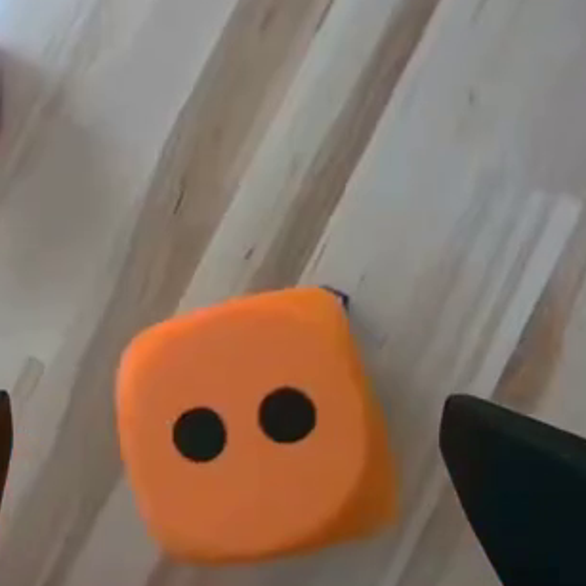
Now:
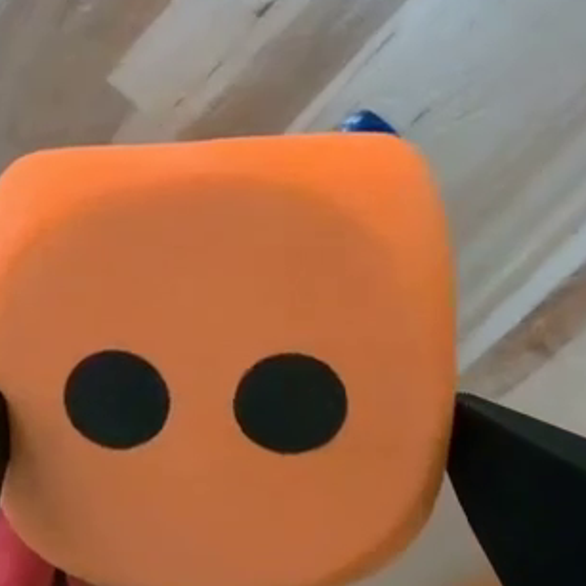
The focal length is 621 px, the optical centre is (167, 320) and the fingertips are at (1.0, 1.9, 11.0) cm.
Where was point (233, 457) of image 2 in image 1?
[264, 451]
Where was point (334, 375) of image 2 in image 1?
[305, 393]
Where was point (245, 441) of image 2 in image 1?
[268, 441]
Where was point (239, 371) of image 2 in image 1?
[257, 403]
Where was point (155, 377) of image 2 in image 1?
[217, 417]
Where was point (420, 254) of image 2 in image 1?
[331, 326]
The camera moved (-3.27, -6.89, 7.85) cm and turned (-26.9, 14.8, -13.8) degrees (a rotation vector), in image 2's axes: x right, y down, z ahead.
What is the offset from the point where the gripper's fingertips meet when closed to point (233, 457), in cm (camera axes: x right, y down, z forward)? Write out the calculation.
In image 1: (264, 451)
Lens distortion: small
Without the rotation = (264, 451) rotated by (26.9, -14.8, 13.8) degrees = (103, 155)
Disparity in y = 155 − 457 = -302 px
Pixels from centre = 155 − 320 = -165 px
Depth = (focal length × move down − pixels from centre × move ahead) / disparity = (621 × (-6.89) − (-165) × 7.85) / (-302) = (-4278.69 − (-1295.25)) / (-302) = -2983.44 / (-302) = 9.9 cm
Right of the camera = (x − centre x) × depth / focal length = (233 − 167) × 9.9 / 621 = 1.1 cm
Down from the camera = (y − centre y) × depth / focal length = (457 − 320) × 9.9 / 621 = 2.2 cm
From the fingertips = (right, down, depth) − fingertips = (1.1, 2.2, 9.9) − (1.0, 1.9, 11.0) = (0.1, 0.3, -1.1) cm
Is that point where the fingertips would close? yes
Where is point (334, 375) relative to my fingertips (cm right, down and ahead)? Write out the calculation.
In image 1: (305, 393)
Lens distortion: small
Without the rotation = (305, 393) rotated by (26.9, -14.8, 13.8) degrees = (158, 107)
Disparity in y = 107 − 375 = -268 px
Pixels from centre = 107 − 320 = -213 px
Depth = (focal length × move down − pixels from centre × move ahead) / disparity = (621 × (-6.89) − (-213) × 7.85) / (-268) = (-4278.69 − (-1672.05)) / (-268) = -2606.64 / (-268) = 9.7 cm
Right of the camera = (x − centre x) × depth / focal length = (334 − 167) × 9.7 / 621 = 2.6 cm
Down from the camera = (y − centre y) × depth / focal length = (375 − 320) × 9.7 / 621 = 0.9 cm
From the fingertips = (right, down, depth) − fingertips = (2.6, 0.9, 9.7) − (1.0, 1.9, 11.0) = (1.6, -1.0, -1.3) cm
Is that point where the fingertips would close? maybe
